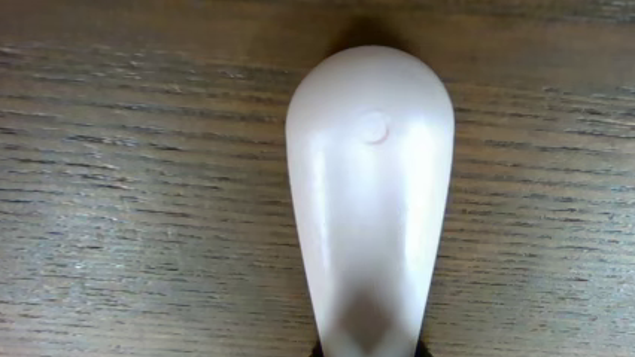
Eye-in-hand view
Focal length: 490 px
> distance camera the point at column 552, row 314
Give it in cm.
The depth is 8.3 centimeters.
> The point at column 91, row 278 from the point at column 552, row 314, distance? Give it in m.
Straight line: 0.083 meters.
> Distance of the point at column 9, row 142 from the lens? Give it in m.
It's roughly 0.077 meters from the lens.
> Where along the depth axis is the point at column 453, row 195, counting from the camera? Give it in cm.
It's 7.3 centimeters away.
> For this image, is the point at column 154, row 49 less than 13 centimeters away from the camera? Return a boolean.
true
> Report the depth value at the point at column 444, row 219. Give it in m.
I'd say 0.075 meters.
